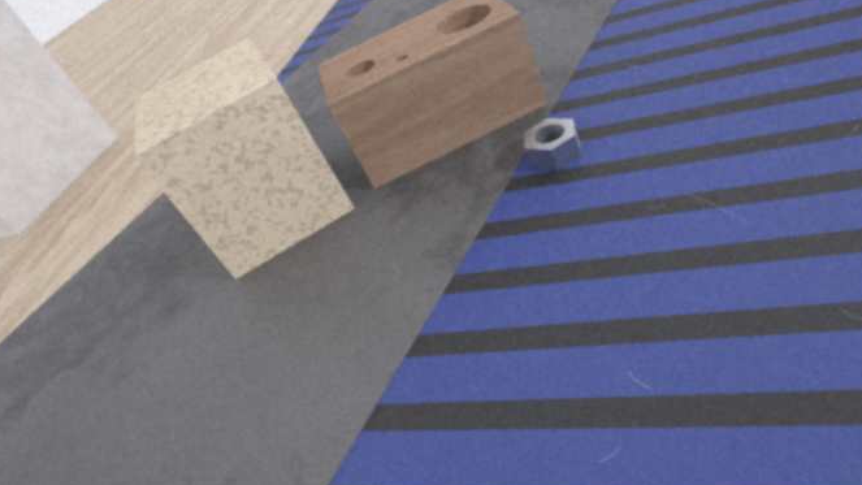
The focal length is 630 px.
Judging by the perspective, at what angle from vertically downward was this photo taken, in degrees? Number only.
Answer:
53
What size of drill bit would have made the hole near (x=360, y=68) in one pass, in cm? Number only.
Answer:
1.3
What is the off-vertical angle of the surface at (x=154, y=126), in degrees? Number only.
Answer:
90
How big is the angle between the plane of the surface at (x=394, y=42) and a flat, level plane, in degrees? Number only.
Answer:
0
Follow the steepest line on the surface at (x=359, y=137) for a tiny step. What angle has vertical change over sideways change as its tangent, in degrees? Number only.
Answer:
90
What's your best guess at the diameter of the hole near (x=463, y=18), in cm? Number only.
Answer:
2.4
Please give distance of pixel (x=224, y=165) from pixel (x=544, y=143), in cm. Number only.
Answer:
12.0
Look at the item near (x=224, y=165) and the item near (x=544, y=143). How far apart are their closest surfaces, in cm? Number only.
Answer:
7.7
